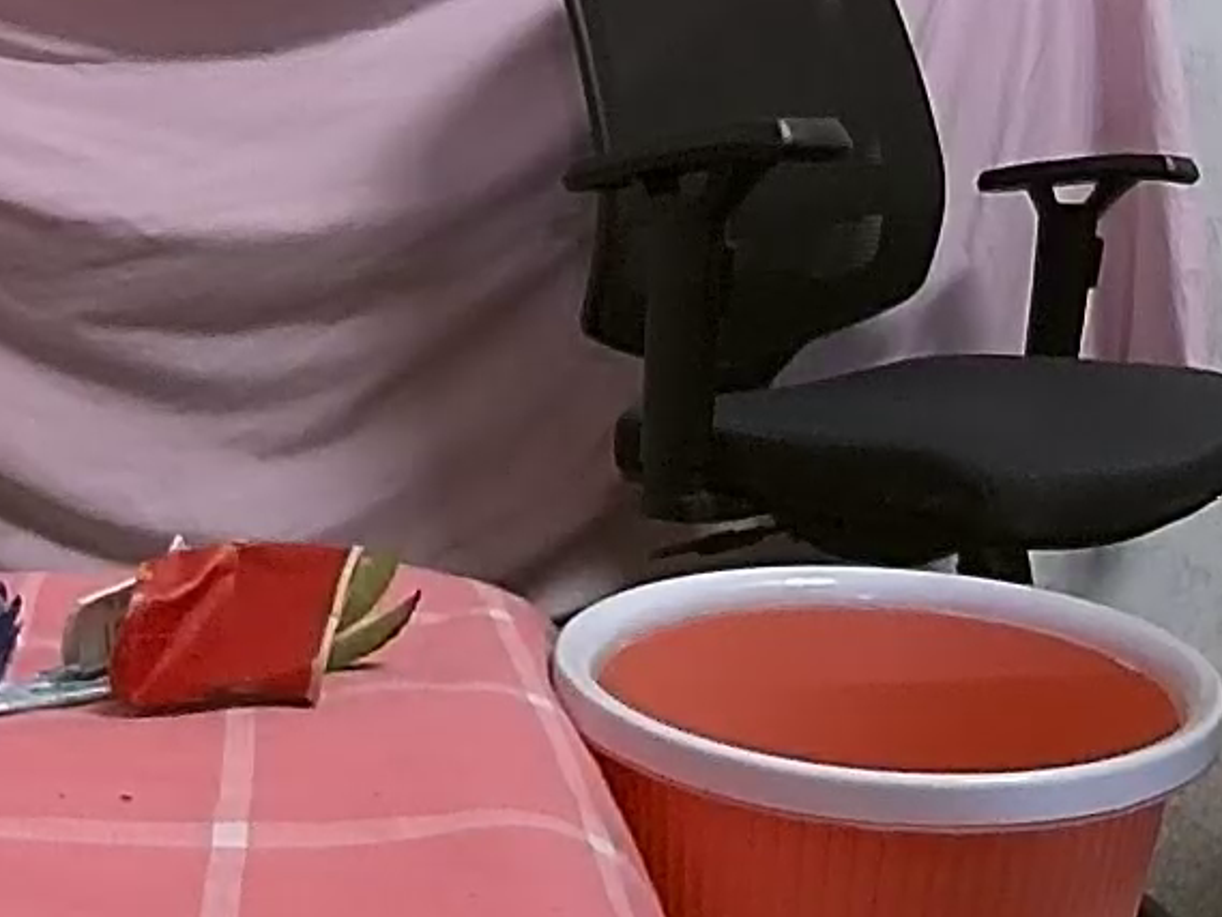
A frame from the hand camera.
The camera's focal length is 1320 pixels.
Horizontal move in the image needed to bring the red packet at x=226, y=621 to the orange bin at x=881, y=787: right.
Vertical direction of the red packet from the orange bin at x=881, y=787 in the frame: up
